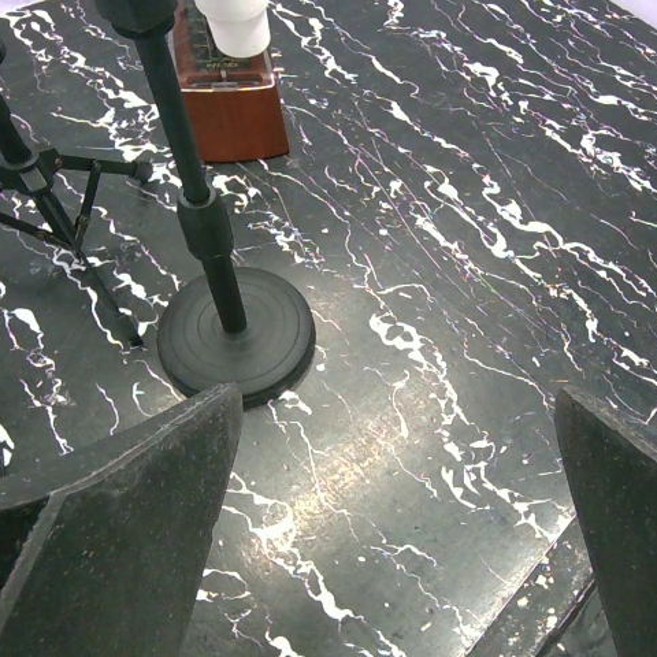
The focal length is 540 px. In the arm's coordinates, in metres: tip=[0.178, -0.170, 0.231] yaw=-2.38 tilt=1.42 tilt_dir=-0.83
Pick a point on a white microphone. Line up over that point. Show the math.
White microphone: at (237, 21)
Spot straight below the gripper: (351, 539)
Error right in the picture ≈ -0.070 m
Error up in the picture ≈ 0.166 m
Picture right, in the arm's axes = (cos(yaw), sin(yaw)) = (cos(-2.38), sin(-2.38)) = (-0.724, -0.690)
Picture up, in the arm's axes = (-sin(yaw), cos(yaw)) = (0.690, -0.724)
Move = error right × picture right + error up × picture up = -0.070 × (-0.724, -0.690) + 0.166 × (0.690, -0.724) = (0.165, -0.072) m
Target = tip + move = (0.178, -0.170) + (0.165, -0.072) = (0.343, -0.242) m
Distance to move = √(0.165² + (-0.072)²) = 0.180 m
Lined up before the move (within 0.02 m)? 0.180 ≥ 0.02, so no
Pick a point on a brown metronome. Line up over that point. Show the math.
Brown metronome: at (230, 95)
Spot straight below the gripper: (351, 539)
Error right in the picture ≈ -0.117 m
Error up in the picture ≈ 0.321 m
Picture right, in the arm's axes = (cos(yaw), sin(yaw)) = (cos(-2.38), sin(-2.38)) = (-0.724, -0.690)
Picture up, in the arm's axes = (-sin(yaw), cos(yaw)) = (0.690, -0.724)
Move = error right × picture right + error up × picture up = -0.117 × (-0.724, -0.690) + 0.321 × (0.690, -0.724) = (0.306, -0.152) m
Target = tip + move = (0.178, -0.170) + (0.306, -0.152) = (0.484, -0.322) m
Distance to move = √(0.306² + (-0.152)²) = 0.342 m
Lined up before the move (within 0.02 m)? 0.342 ≥ 0.02, so no
